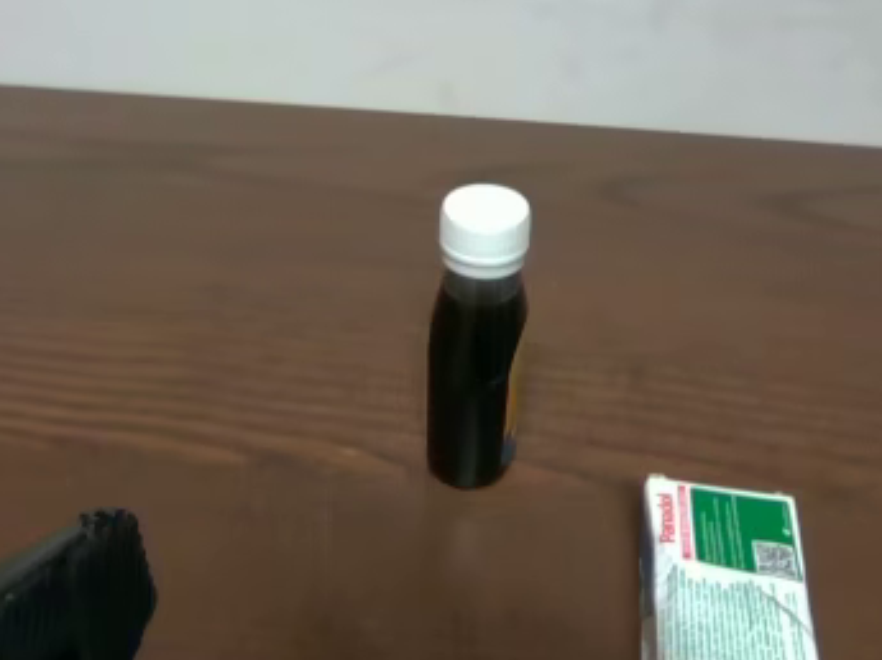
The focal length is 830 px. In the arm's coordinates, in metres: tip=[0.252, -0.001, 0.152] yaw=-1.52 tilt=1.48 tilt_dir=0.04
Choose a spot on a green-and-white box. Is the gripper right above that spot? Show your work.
Green-and-white box: pixel (727, 589)
Going straight down, the gripper lands: below the picture
Gap right in the picture ≈ 0.074 m
Gap up in the picture ≈ 0.095 m
Picture right, in the arm's axes = (cos(yaw), sin(yaw)) = (cos(-1.52), sin(-1.52)) = (0.051, -0.999)
Picture up, in the arm's axes = (-sin(yaw), cos(yaw)) = (0.999, 0.051)
Move = gap right * picture right + gap up * picture up = 0.074 * (0.051, -0.999) + 0.095 * (0.999, 0.051) = (0.099, -0.069) m
Goal = tip + move = (0.252, -0.001) + (0.099, -0.069) = (0.351, -0.070) m
Distance to move = sqrt(0.099^2 + (-0.069)^2) = 0.121 m
Lined up (within 0.02 m)? 0.121 >= 0.02, so no
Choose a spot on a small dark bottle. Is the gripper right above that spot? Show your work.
Small dark bottle: pixel (476, 344)
Going straight down, the gripper lands: below the picture
Gap right in the picture ≈ -0.007 m
Gap up in the picture ≈ 0.162 m
Picture right, in the arm's axes = (cos(yaw), sin(yaw)) = (cos(-1.52), sin(-1.52)) = (0.051, -0.999)
Picture up, in the arm's axes = (-sin(yaw), cos(yaw)) = (0.999, 0.051)
Move = gap right * picture right + gap up * picture up = -0.007 * (0.051, -0.999) + 0.162 * (0.999, 0.051) = (0.161, 0.015) m
Goal = tip + move = (0.252, -0.001) + (0.161, 0.015) = (0.413, 0.014) m
Distance to move = sqrt(0.161^2 + 0.015^2) = 0.162 m
Lined up (within 0.02 m)? 0.162 >= 0.02, so no
